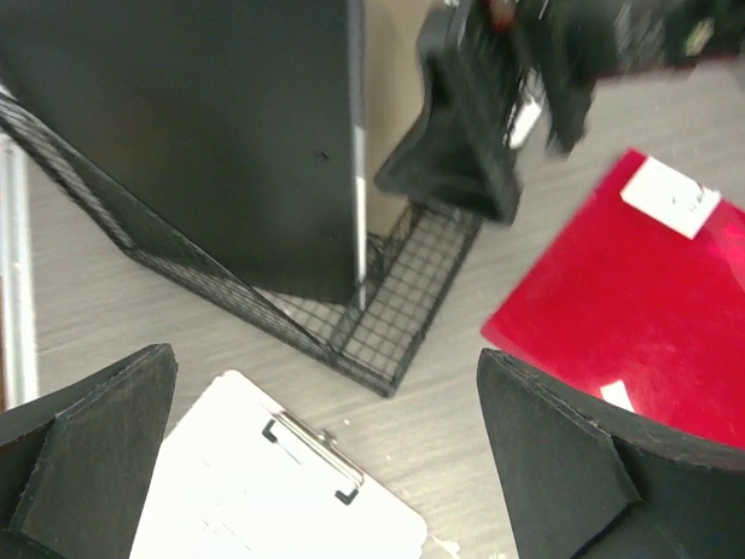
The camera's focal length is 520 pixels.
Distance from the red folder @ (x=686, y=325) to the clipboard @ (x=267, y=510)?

394 mm.

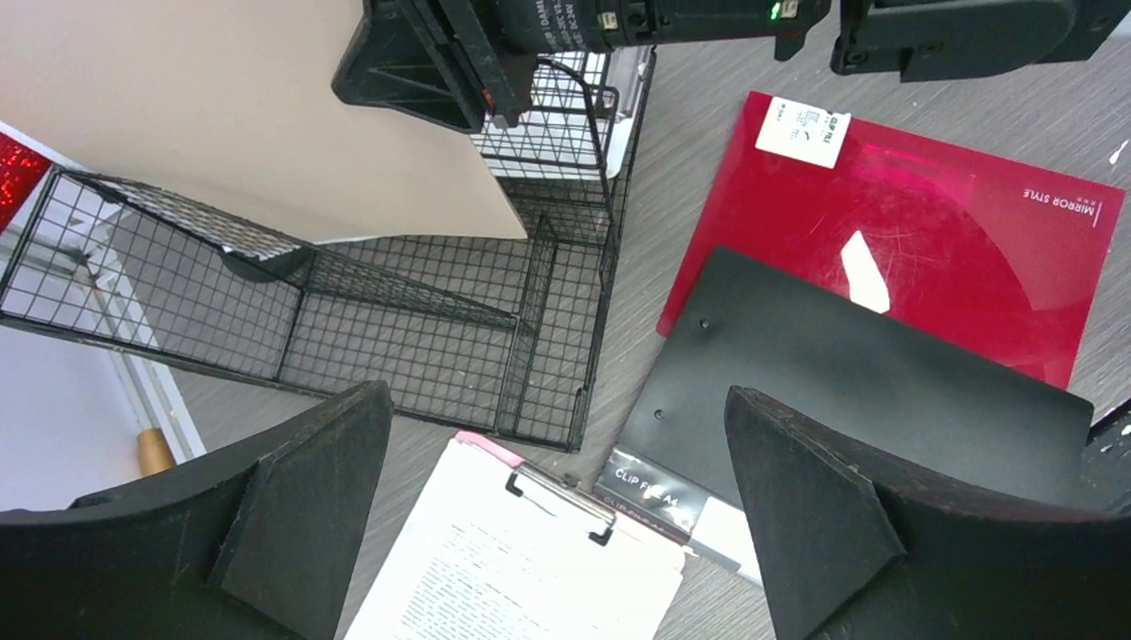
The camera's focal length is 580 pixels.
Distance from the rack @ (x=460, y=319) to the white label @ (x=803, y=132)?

359 mm.

